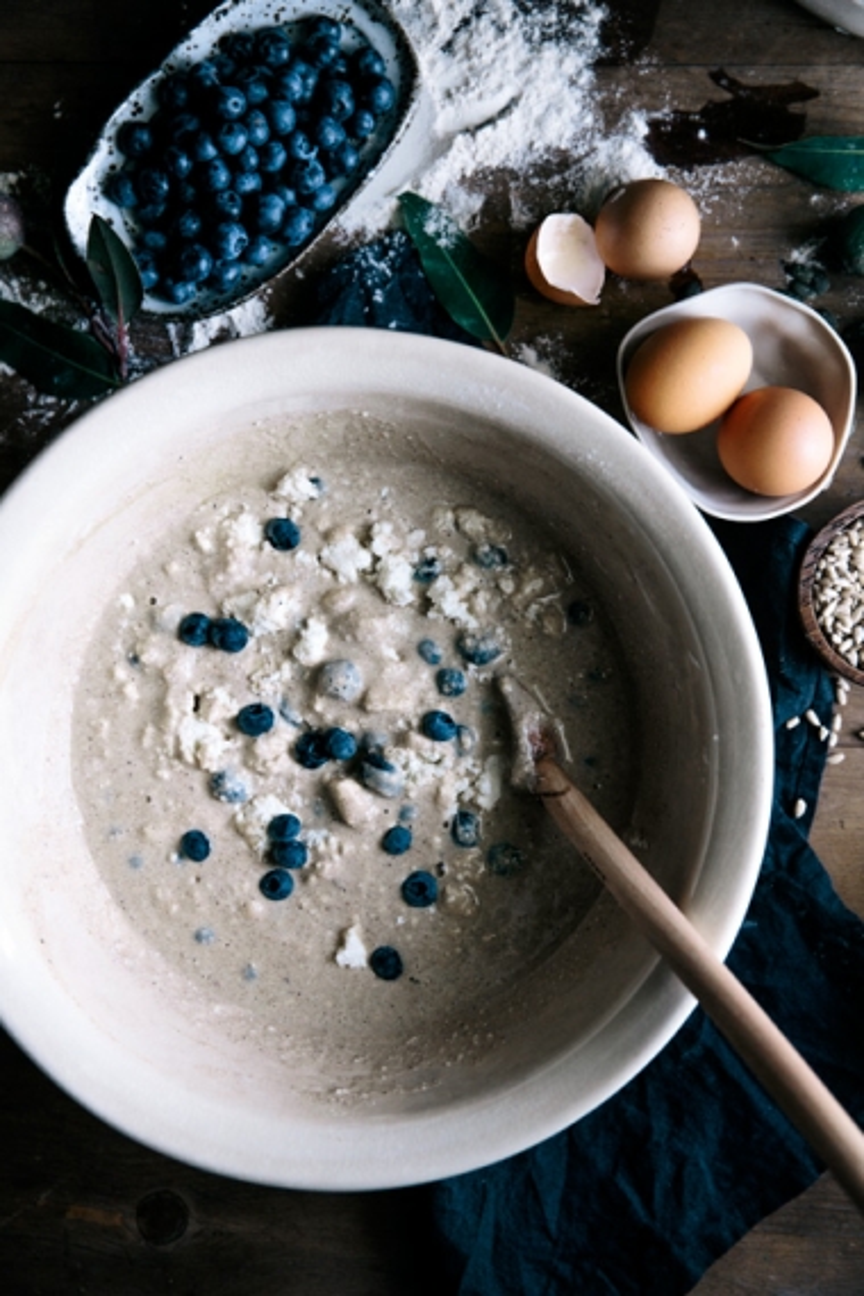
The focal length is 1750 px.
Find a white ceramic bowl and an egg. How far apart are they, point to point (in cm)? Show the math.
White ceramic bowl: at (771, 364), depth ≈ 77.8 cm
Egg: at (687, 374), depth ≈ 73.4 cm
Difference in the image plane ≈ 4.5 cm
Depth difference = 77.8 - 73.4 = 4.4 cm
Total distance = √(difference in the image plane² + depth difference²) = √(4.5² + 4.4²) = 6.3 cm
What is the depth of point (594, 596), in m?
0.75
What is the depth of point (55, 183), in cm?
77.4
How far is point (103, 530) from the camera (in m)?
0.71
